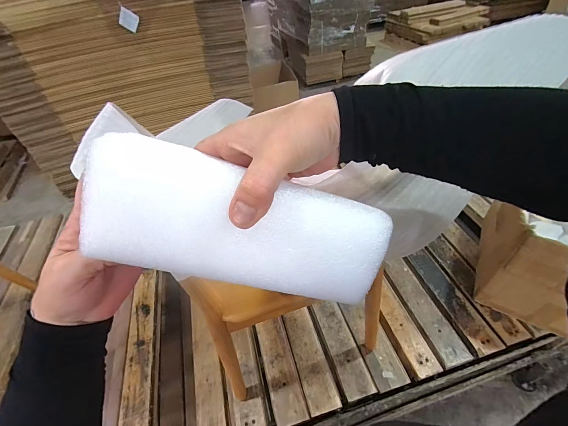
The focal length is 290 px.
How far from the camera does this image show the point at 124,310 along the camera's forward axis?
104.9cm

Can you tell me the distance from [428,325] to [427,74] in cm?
82.3

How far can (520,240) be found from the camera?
0.75 m

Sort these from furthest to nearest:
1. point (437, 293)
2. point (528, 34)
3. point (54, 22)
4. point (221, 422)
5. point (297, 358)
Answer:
point (54, 22), point (437, 293), point (297, 358), point (221, 422), point (528, 34)

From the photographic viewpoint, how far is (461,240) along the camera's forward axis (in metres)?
1.14

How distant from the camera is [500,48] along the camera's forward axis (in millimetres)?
392

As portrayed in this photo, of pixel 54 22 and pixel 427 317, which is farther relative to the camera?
pixel 54 22

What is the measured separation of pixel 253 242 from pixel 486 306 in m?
1.05

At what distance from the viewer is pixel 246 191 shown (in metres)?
0.17

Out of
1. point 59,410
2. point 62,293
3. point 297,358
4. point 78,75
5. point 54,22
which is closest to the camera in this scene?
point 62,293

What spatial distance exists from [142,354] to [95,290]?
85.1 cm

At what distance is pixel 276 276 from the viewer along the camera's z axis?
0.21 metres

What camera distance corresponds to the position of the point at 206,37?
6.662 ft

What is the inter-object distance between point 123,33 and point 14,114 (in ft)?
2.91

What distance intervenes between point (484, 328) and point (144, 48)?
2.39 metres

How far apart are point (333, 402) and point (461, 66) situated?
829mm

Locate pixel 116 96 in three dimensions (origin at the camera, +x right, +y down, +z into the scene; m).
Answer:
(-1.181, -0.823, 2.044)

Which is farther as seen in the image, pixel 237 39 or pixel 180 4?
pixel 237 39

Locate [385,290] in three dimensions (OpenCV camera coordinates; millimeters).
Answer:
(354, 270, 1004)

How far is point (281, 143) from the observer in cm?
18.1

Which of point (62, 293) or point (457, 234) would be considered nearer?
point (62, 293)

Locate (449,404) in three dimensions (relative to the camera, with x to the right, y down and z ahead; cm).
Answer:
(72.1, 83.3, 125.7)

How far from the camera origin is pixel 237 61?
217.1cm
